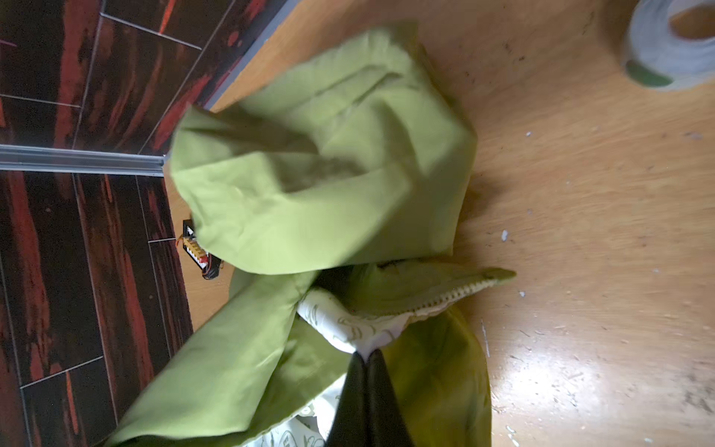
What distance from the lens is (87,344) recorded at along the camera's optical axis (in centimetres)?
54.8

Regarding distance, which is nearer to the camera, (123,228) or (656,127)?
(656,127)

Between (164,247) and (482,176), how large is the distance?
822mm

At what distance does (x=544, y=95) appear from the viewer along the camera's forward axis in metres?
0.18

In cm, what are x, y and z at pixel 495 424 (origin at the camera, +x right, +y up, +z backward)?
(11.6, -17.0, -22.2)

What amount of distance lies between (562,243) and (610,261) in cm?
2.8

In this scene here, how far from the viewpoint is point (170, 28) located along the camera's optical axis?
0.34 meters

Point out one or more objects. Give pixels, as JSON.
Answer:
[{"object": "green zipper teeth", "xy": [453, 296]}]

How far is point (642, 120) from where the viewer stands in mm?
153

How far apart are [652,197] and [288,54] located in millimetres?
385

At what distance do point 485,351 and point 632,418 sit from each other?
0.09m

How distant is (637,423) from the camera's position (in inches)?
6.64

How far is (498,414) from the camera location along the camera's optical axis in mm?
220

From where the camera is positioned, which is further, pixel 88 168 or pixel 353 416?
pixel 88 168

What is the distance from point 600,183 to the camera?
0.548ft

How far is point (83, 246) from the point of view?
574mm

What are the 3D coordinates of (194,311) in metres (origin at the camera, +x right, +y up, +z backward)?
(-0.430, -0.214, -0.627)

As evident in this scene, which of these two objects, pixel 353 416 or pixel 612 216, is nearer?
pixel 353 416
